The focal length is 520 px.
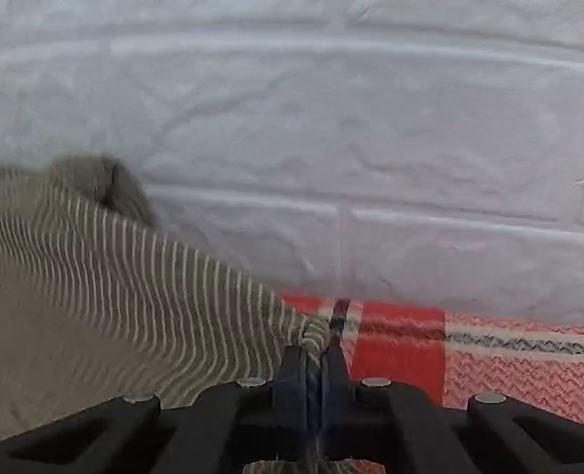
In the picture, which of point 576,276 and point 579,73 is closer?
point 579,73

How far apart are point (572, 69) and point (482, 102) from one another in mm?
35

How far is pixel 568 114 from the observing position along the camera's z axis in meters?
0.166

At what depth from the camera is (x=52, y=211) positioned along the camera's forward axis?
0.203m

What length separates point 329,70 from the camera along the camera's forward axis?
183mm

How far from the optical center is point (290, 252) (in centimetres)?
25.0

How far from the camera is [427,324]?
0.631ft

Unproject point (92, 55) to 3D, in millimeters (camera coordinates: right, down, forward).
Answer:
(-86, -77, 205)

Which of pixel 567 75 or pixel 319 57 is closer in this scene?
pixel 567 75

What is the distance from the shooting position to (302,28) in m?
0.175

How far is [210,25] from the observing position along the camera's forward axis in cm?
18.3

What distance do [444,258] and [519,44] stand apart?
102 millimetres

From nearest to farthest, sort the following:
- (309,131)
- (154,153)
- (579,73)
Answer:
(579,73) → (309,131) → (154,153)

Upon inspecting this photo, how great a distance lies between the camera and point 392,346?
0.603 feet

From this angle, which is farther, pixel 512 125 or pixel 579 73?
pixel 512 125

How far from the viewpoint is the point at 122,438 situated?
76mm

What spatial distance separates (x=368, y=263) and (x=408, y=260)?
0.018 meters

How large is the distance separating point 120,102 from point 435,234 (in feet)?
0.484

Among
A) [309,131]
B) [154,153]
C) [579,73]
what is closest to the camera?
[579,73]

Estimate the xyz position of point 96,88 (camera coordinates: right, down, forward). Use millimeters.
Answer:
(-87, -65, 217)

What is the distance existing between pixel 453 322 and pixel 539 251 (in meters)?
0.054

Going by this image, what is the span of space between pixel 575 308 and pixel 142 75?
22.0 cm

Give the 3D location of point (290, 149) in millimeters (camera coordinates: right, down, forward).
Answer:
(0, -35, 211)
